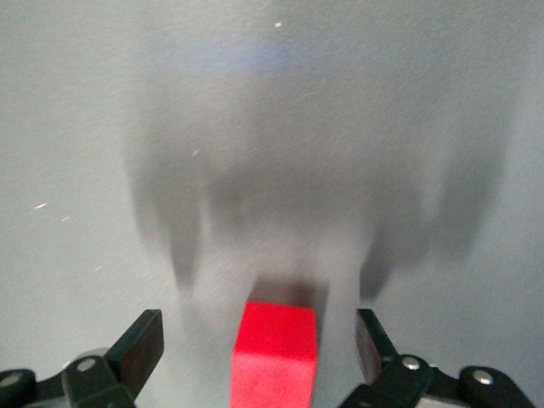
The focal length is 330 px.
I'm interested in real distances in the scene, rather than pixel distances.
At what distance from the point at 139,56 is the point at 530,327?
21.7 cm

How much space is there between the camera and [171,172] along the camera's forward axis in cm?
14.5

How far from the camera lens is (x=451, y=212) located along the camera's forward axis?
0.143 meters

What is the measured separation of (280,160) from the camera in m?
0.140

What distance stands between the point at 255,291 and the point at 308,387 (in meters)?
0.049

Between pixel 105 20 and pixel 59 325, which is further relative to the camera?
pixel 59 325

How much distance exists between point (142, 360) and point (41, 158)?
0.099 metres

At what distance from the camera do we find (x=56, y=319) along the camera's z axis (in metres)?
0.174

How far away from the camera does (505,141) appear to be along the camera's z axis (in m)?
0.132

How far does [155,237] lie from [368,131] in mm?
107

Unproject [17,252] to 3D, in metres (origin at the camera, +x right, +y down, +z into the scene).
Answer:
(-0.127, 0.024, 0.162)

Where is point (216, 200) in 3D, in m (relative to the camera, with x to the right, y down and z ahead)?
(-0.026, -0.002, 0.148)

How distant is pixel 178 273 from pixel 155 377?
0.231 ft

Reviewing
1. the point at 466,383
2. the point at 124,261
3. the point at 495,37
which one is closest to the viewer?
the point at 466,383

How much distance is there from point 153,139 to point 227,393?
14.3 centimetres

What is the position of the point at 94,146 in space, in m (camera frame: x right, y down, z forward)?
(-0.078, -0.026, 0.143)

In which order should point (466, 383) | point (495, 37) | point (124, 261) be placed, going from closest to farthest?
point (466, 383), point (495, 37), point (124, 261)

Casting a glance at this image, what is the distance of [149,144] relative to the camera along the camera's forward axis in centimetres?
14.1

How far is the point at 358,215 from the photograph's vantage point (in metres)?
0.146

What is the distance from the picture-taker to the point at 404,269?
15.3 cm

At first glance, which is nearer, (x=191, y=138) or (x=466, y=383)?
(x=466, y=383)

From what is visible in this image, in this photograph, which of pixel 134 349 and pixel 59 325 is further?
pixel 59 325

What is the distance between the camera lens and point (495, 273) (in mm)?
151
